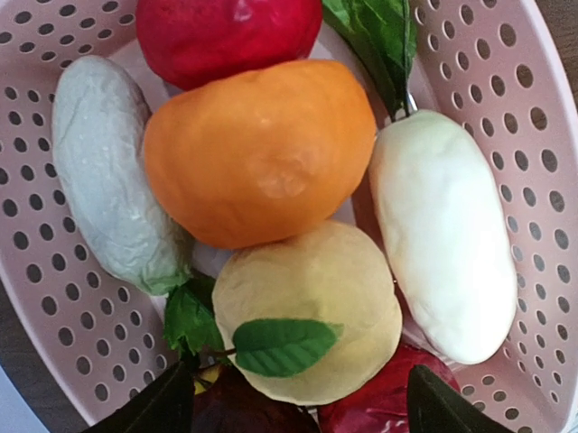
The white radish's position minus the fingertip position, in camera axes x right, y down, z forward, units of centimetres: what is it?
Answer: (5.3, -5.0, 0.8)
